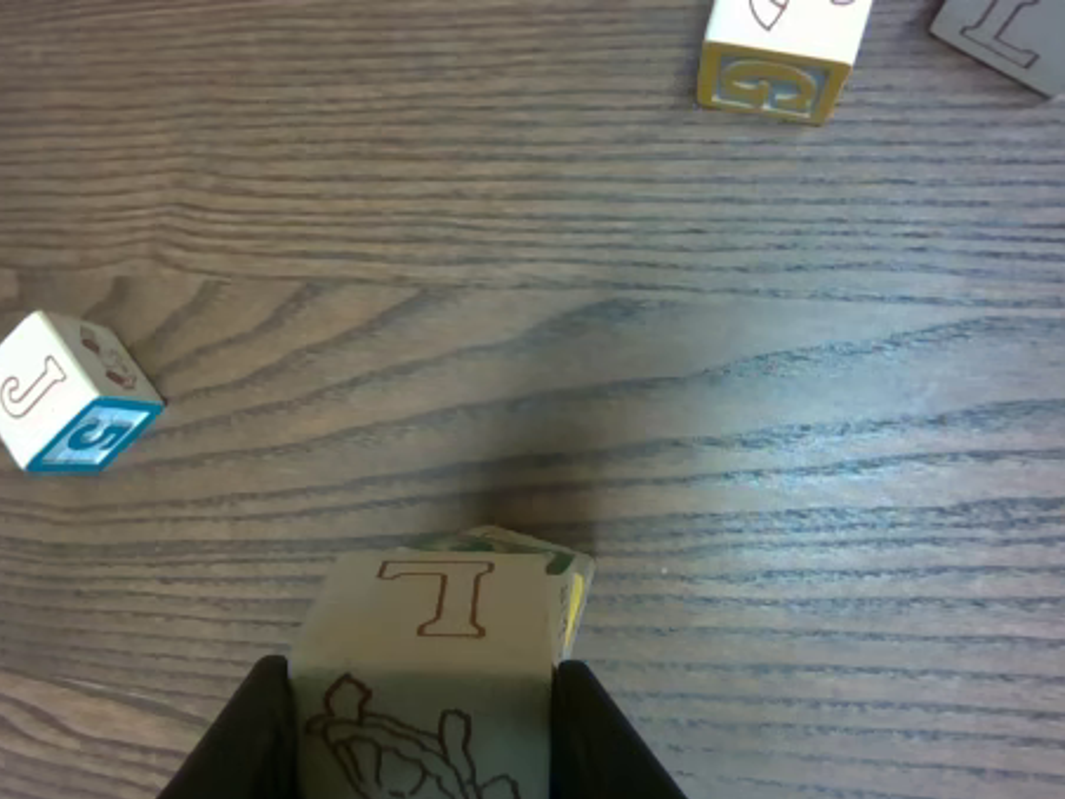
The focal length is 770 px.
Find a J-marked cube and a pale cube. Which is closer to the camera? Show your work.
J-marked cube: pixel (64, 392), depth ≈ 19.0 cm
Pale cube: pixel (430, 637), depth ≈ 8.7 cm
Compare the depths: 8.7 < 19.0
Answer: pale cube
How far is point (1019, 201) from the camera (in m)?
0.17
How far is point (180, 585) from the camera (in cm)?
21.3
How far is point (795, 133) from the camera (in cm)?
17.9
